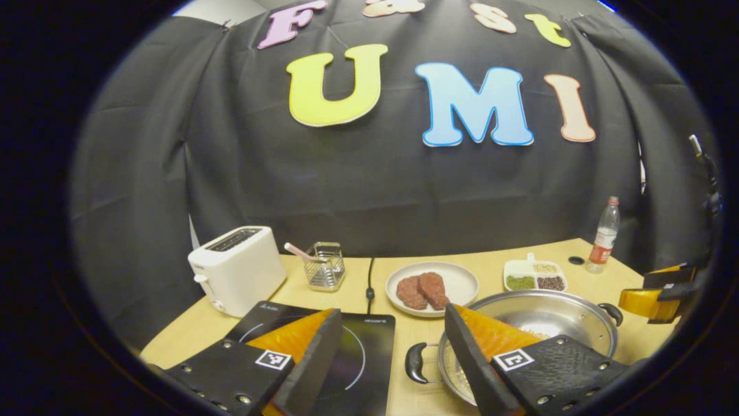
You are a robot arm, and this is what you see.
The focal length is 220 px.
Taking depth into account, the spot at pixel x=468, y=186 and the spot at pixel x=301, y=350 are 64.9 centimeters apart.
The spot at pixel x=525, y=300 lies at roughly 28.6 centimeters from the camera.
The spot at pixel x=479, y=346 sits 7.9 centimeters from the camera.
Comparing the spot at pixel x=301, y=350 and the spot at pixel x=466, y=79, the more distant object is the spot at pixel x=466, y=79.
